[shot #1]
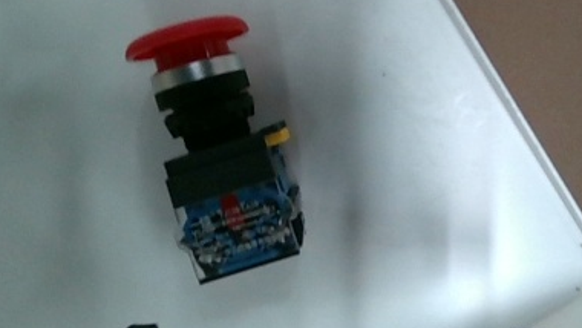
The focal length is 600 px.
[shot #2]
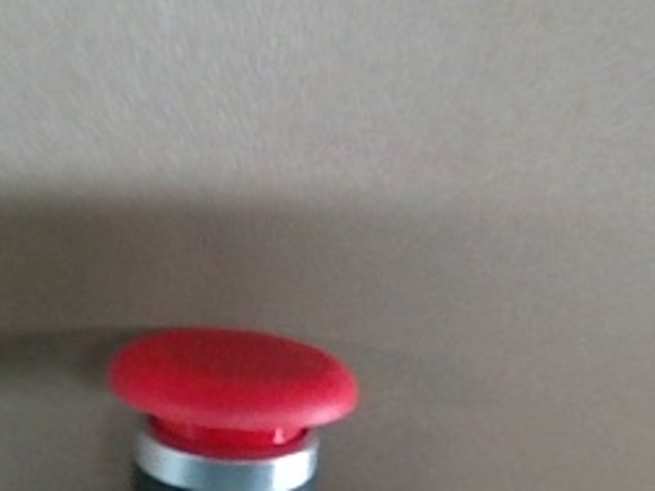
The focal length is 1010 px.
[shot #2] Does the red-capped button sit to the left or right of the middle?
left
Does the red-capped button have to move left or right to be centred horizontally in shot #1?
right
